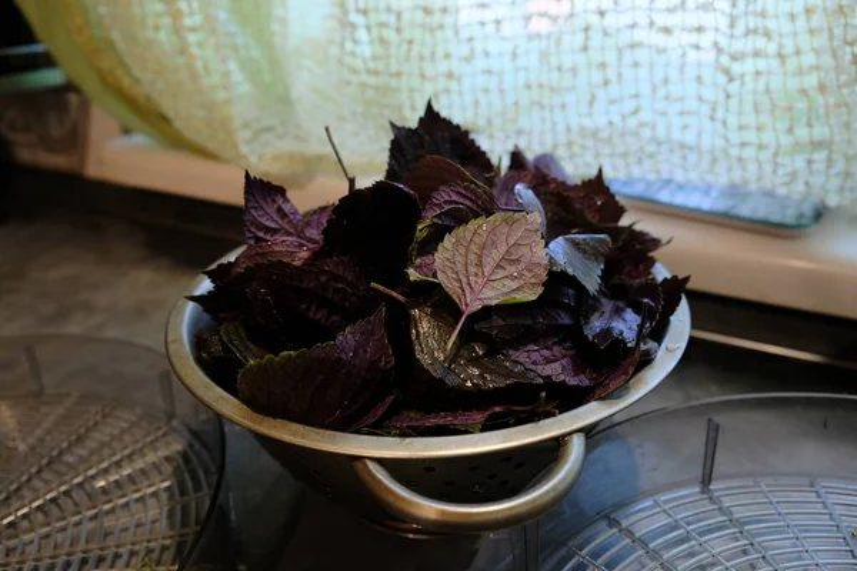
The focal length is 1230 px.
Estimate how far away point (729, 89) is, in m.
0.756
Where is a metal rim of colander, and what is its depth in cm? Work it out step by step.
Position in the image: (422, 444)
Edges: (177, 376), (657, 384)
Size in pixels = √((657 − 177)² + (384 − 376)²) = 480 px
Real size ≈ 21.9 cm
Distance = focal length × real size / size in pixels = 1230 × 21.9 / 480 = 56.1 cm
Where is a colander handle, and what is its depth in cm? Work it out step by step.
Position in the image: (474, 511)
Edges: (383, 506), (572, 486)
Size in pixels = √((572 − 383)² + (506 − 486)²) = 190 px
Real size ≈ 8.0 cm
Distance = focal length × real size / size in pixels = 1230 × 8.0 / 190 = 51.8 cm
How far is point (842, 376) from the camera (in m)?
0.784
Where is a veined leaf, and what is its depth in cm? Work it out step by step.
Position in the image: (323, 379)
Edges: (243, 401), (392, 356)
Size in pixels = √((392 − 243)² + (401 − 356)²) = 156 px
Real size ≈ 7.1 cm
Distance = focal length × real size / size in pixels = 1230 × 7.1 / 156 = 56.0 cm
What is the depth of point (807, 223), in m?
0.807
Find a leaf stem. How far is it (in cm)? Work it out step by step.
Position in the image: (340, 162)
Edges: (324, 127), (353, 190)
Size in pixels = √((353 − 324)² + (190 − 127)²) = 69 px
Real size ≈ 3.5 cm
Distance = focal length × real size / size in pixels = 1230 × 3.5 / 69 = 62.4 cm
